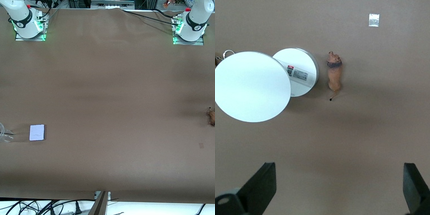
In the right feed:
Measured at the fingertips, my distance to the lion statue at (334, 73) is 35 cm.
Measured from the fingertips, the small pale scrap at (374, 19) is 43 cm away.
